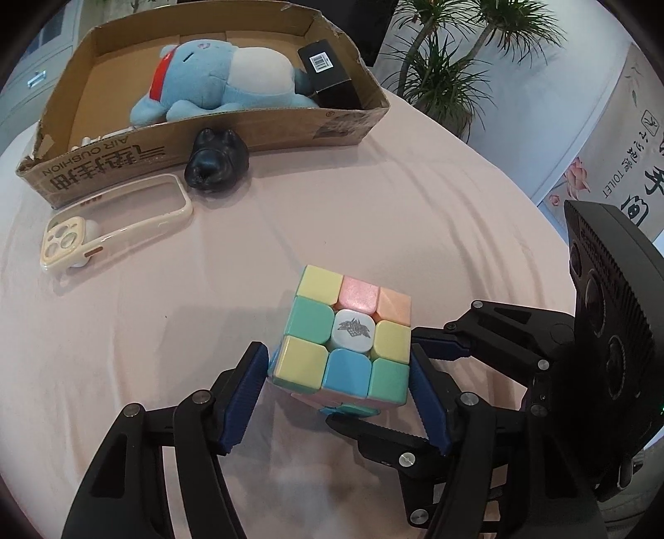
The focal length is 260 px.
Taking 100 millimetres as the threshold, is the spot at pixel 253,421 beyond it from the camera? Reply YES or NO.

YES

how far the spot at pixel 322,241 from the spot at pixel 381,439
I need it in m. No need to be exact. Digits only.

0.15

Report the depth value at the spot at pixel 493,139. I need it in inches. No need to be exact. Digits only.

50

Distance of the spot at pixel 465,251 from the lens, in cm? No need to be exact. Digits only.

25

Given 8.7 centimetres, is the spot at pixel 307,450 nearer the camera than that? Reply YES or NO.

NO

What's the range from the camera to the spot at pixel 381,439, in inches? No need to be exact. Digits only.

4

